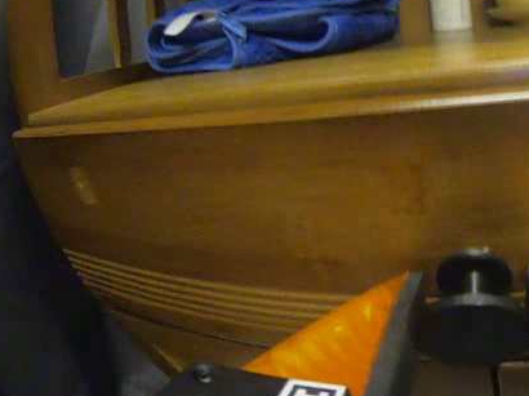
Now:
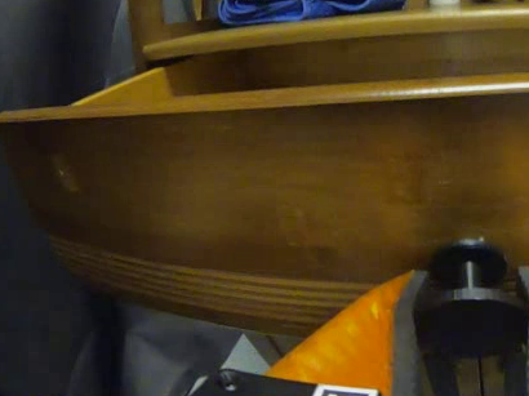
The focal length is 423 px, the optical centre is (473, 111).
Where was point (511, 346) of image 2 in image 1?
on the gripper
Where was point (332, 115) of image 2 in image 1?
moved
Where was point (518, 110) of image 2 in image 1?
moved
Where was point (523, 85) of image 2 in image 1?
moved
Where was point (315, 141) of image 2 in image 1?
moved
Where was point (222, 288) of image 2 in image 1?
moved
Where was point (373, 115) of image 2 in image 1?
moved
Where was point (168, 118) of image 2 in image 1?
moved
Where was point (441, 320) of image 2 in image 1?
on the gripper
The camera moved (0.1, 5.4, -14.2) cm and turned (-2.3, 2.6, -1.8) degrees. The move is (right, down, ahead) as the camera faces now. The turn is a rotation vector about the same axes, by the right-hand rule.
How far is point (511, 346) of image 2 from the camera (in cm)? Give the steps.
Same point in image 1: it moves with the camera, so can't triangulate
Depth by eye ≈ 10.8 cm
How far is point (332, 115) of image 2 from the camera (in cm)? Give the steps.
Same point in image 1: it moved, so can't triangulate
Depth by eye ≈ 12.5 cm
